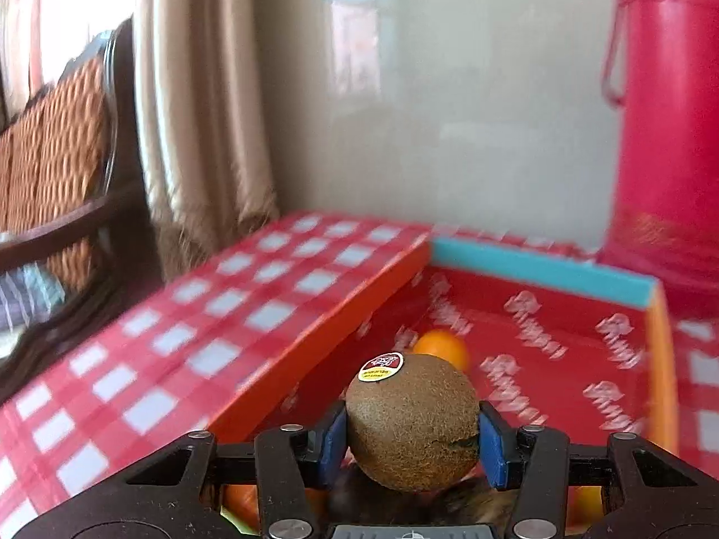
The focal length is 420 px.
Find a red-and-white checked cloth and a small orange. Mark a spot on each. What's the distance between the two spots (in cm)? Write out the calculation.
Red-and-white checked cloth: pixel (154, 375), depth ≈ 25.8 cm
Small orange: pixel (442, 342), depth ≈ 23.8 cm
Offset across the image ≈ 20.7 cm
Depth offset = 25.8 - 23.8 = 2.0 cm
Total distance = sqrt(offset across the image^2 + depth offset^2) = sqrt(20.7^2 + 2.0^2) = 20.8 cm
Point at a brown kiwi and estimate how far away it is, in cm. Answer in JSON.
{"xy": [414, 420], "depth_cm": 12.5}
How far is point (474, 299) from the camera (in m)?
0.311
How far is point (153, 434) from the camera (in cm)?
21.1
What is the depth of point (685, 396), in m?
0.229
